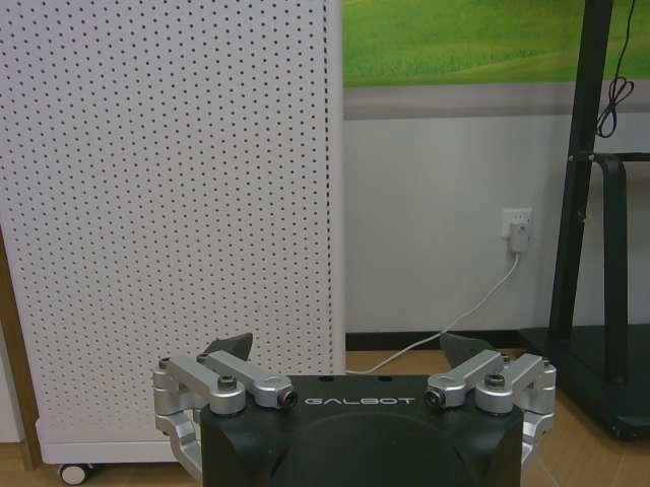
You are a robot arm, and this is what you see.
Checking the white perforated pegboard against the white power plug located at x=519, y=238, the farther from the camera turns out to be the white power plug.
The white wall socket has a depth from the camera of 1144 millimetres.
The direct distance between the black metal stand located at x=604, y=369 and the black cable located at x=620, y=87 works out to 742 millimetres.
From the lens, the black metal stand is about 902 millimetres away.
